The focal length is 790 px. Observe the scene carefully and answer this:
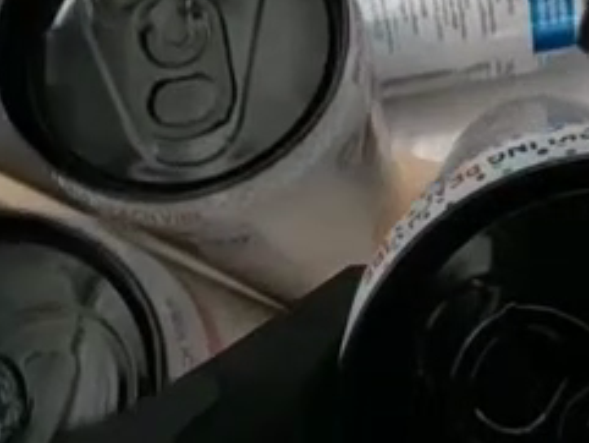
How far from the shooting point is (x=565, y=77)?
1.044 ft

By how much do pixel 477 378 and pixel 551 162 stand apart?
2.4cm

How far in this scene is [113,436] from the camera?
6.7cm

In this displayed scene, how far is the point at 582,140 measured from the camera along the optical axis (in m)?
0.079

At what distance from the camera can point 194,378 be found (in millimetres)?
77

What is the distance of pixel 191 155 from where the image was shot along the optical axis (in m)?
0.125

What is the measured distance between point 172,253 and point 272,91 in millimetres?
36

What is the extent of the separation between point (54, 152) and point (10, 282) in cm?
1.9

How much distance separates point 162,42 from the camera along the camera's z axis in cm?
12.8

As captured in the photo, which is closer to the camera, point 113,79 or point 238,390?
point 238,390

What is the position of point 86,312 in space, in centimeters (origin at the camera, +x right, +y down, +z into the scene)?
(-2.7, 1.2, 12.1)

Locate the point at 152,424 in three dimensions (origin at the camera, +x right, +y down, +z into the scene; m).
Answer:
(-0.011, 0.016, 0.069)

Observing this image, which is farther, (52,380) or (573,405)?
(52,380)

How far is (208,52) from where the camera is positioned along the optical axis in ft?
0.416

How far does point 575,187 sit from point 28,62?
0.089m

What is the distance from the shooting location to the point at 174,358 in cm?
11.9

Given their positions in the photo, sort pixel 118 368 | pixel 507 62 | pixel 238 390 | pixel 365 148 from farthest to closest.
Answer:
pixel 507 62 → pixel 365 148 → pixel 118 368 → pixel 238 390

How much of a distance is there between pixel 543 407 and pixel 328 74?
0.209ft

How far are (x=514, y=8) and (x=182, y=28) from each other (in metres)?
0.180

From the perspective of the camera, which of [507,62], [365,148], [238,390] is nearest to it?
[238,390]

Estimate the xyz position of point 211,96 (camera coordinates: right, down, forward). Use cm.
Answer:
(-1.2, -1.9, 12.6)

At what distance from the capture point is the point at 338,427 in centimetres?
8.5
